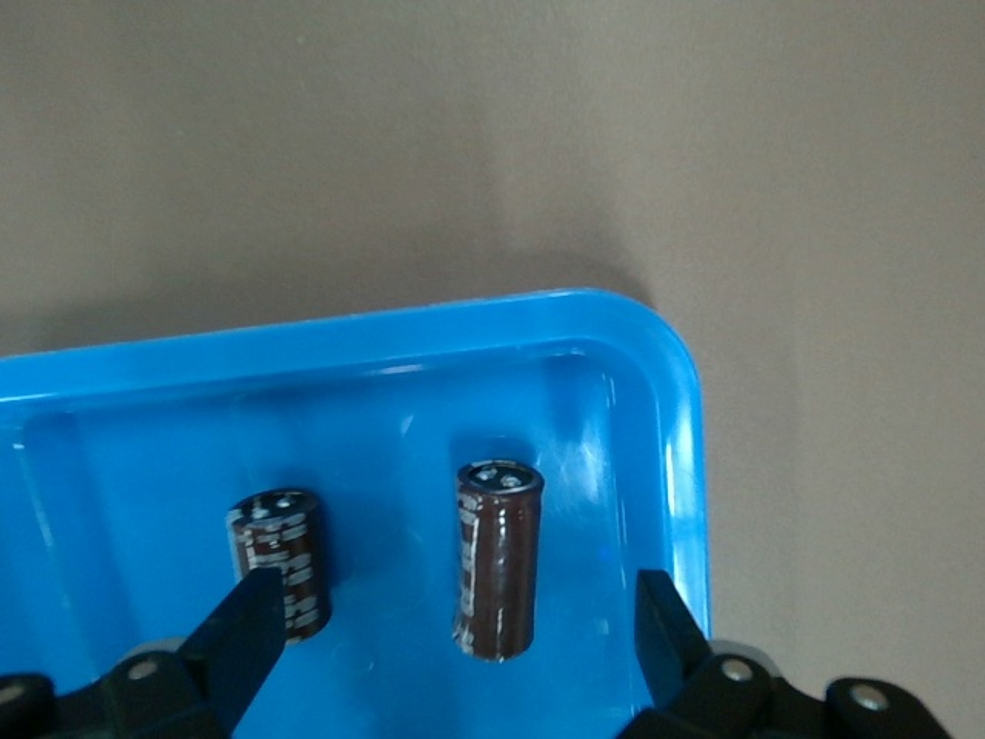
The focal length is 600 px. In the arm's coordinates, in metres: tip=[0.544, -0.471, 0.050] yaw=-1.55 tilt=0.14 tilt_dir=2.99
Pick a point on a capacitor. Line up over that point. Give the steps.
Capacitor: at (499, 558)
Going straight down, the gripper lands at: (466, 554)
Offset right in the image ≈ 0.011 m
Offset up in the image ≈ 0.000 m
Image right, in the arm's axes = (cos(yaw), sin(yaw)) = (cos(-1.55), sin(-1.55)) = (0.021, -1.000)
Image up, in the arm's axes = (-sin(yaw), cos(yaw)) = (1.000, 0.021)
Move = offset right · image right + offset up · image up = 0.011 · (0.021, -1.000) + 0.000 · (1.000, 0.021) = (0.000, -0.011) m
Target = tip + move = (0.544, -0.471) + (0.000, -0.011) = (0.544, -0.482) m
Length of the move = √(0.000² + (-0.011)²) = 0.011 m
Lined up to begin with (within 0.02 m)? 0.011 < 0.02, so yes
